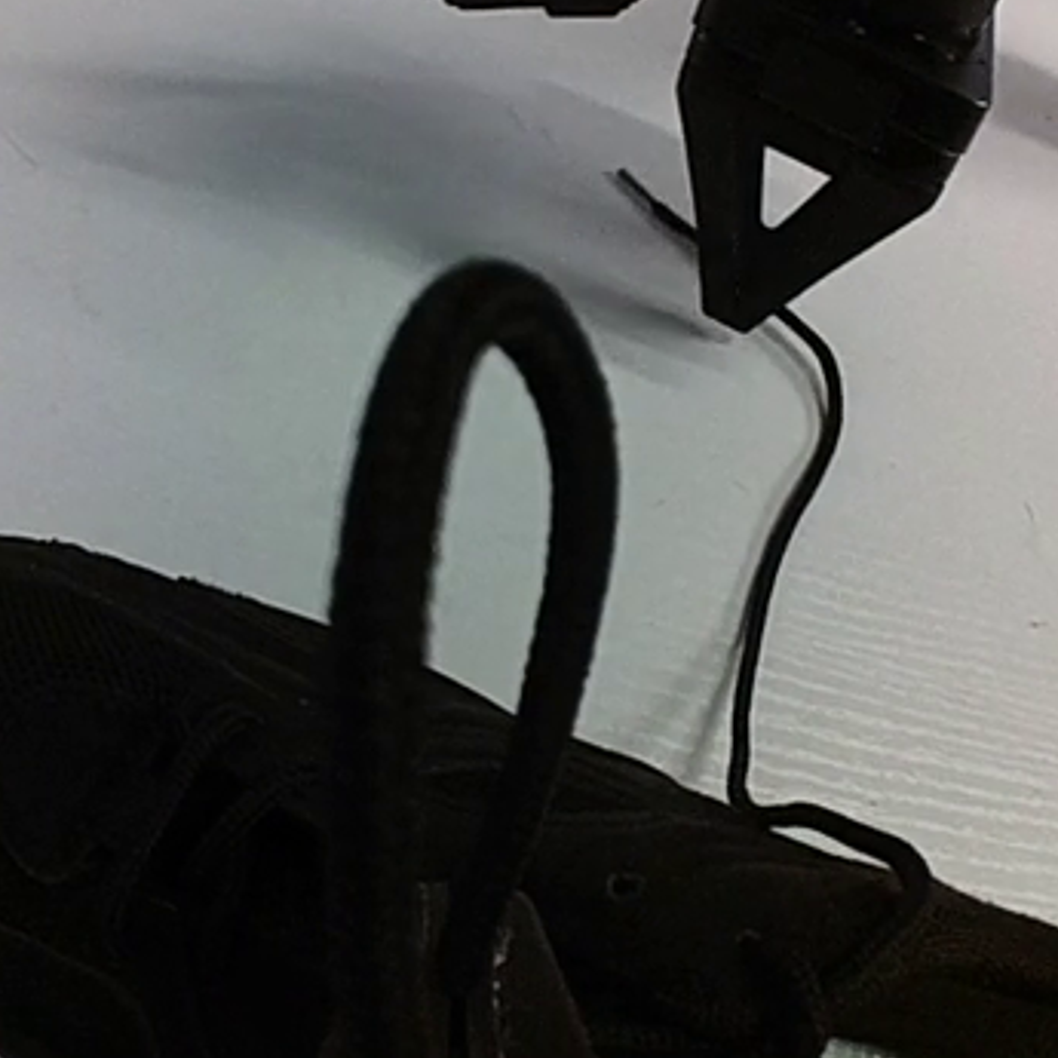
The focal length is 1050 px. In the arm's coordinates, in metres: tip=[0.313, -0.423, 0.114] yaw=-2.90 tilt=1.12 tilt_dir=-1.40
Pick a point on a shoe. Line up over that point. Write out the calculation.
Shoe: at (243, 878)
Where the gripper would land: (397, 1016)
Gap right in the image ≈ -0.025 m
Gap up in the image ≈ 0.010 m
Image right, in the arm's axes = (cos(yaw), sin(yaw)) = (cos(-2.90), sin(-2.90)) = (-0.971, -0.239)
Image up, in the arm's axes = (-sin(yaw), cos(yaw)) = (0.239, -0.971)
Move = gap right · image right + gap up · image up = -0.025 · (-0.971, -0.239) + 0.010 · (0.239, -0.971) = (0.027, -0.004) m
Goal = tip + move = (0.313, -0.423) + (0.027, -0.004) = (0.340, -0.427) m
Length of the move = √(0.027² + (-0.004)²) = 0.027 m
Lined up before moving (within 0.02 m)? 0.027 ≥ 0.02, so no
